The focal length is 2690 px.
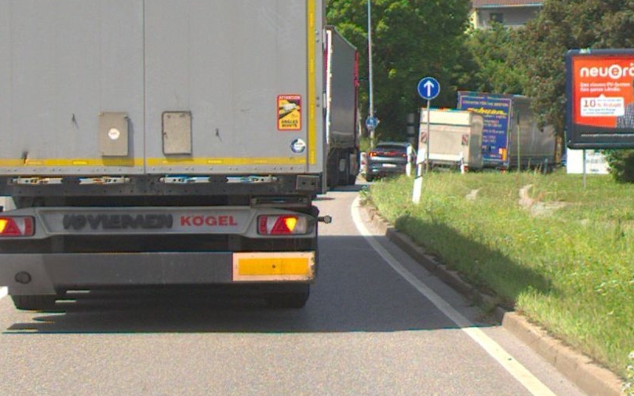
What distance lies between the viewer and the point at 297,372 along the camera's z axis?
53.3 ft

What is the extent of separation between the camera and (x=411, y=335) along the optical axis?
18.8 m

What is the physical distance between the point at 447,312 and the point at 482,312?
0.92 ft

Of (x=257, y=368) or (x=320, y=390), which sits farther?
(x=257, y=368)

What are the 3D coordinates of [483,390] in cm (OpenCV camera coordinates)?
(94, 107, 1518)

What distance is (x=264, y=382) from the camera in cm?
1568

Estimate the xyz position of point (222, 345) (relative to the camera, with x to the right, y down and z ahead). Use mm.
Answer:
(-637, 987, 18113)

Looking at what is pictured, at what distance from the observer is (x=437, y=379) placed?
15780mm

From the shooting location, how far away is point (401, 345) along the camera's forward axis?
18014 mm

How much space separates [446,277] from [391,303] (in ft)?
12.9

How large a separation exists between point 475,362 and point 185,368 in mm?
1834

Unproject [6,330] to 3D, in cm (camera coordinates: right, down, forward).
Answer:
(-223, 95, 1930)

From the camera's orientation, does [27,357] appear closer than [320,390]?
No

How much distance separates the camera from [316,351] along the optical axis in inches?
708

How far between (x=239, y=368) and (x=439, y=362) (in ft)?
4.24

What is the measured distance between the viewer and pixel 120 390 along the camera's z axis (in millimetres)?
15083

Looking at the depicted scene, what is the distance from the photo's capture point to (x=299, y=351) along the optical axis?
18.0 m

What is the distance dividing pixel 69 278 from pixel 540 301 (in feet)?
11.6

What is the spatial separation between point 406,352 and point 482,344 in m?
0.52

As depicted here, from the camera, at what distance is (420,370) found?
53.9 feet
